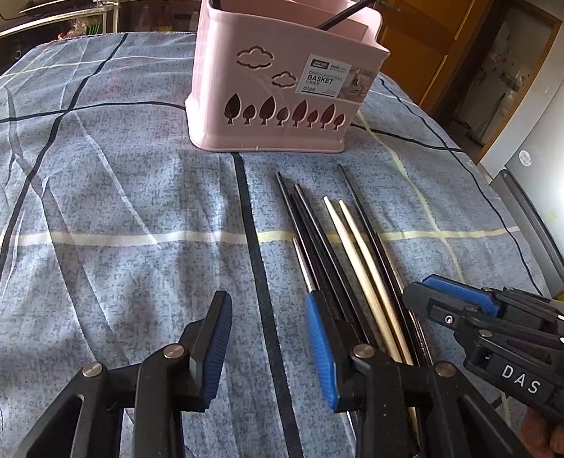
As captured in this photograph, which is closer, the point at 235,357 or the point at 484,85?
the point at 235,357

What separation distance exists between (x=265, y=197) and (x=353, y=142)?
14.3 centimetres

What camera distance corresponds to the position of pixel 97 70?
9.95 inches

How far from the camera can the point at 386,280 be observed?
175 mm

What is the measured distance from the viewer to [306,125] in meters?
0.227

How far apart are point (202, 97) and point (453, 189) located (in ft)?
0.937

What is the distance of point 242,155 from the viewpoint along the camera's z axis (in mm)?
211

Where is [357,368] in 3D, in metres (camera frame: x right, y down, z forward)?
(0.023, 0.041, 0.073)

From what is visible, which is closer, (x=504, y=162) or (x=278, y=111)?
(x=278, y=111)

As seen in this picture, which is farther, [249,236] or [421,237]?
[421,237]

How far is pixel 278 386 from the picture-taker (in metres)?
0.117

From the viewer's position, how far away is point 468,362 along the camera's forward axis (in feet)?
0.323

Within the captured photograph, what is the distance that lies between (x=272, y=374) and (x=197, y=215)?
0.334ft

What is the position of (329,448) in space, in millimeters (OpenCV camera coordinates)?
(24, 107, 102)

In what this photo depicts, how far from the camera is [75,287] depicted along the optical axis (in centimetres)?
11.2

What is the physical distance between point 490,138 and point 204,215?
3072mm

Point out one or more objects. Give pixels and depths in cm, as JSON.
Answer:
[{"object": "tablecloth", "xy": [71, 205], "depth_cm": 13.8}, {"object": "pink chopstick basket", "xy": [274, 91], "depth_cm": 18.8}]

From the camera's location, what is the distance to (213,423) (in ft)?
0.321
